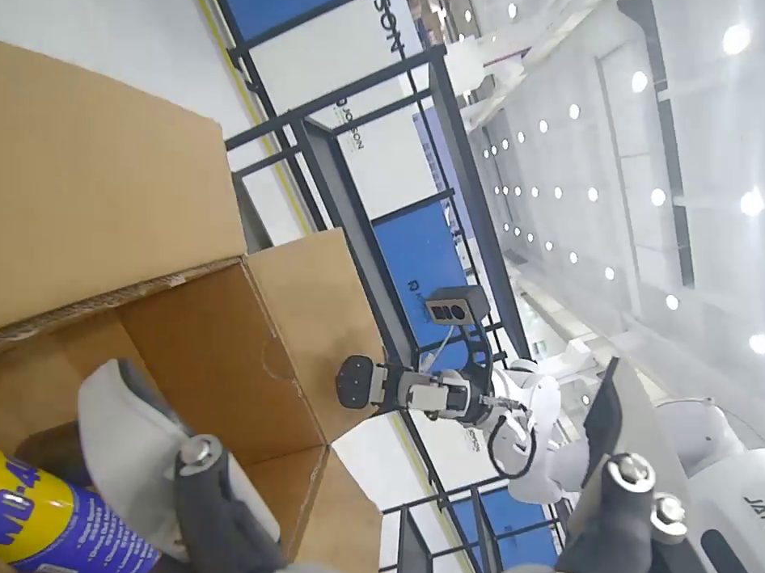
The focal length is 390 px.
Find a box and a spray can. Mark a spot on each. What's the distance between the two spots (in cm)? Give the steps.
Box: at (85, 229), depth ≈ 19.0 cm
Spray can: at (57, 531), depth ≈ 21.6 cm
Difference across the image ≈ 17.8 cm
Depth difference = 21.6 - 19.0 = 2.6 cm
Distance = √(difference across the image² + depth difference²) = √(17.8² + 2.6²) = 18.0 cm
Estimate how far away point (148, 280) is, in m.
0.240
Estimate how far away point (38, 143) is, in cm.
16.5
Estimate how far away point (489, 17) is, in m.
4.807
